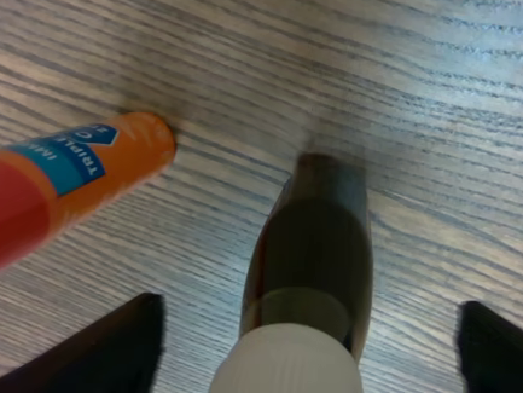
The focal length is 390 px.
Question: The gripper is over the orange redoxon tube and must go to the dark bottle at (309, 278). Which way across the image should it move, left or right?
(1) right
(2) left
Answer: (1) right

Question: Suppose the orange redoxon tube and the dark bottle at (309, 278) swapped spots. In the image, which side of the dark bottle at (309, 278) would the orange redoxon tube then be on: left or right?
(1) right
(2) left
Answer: (1) right

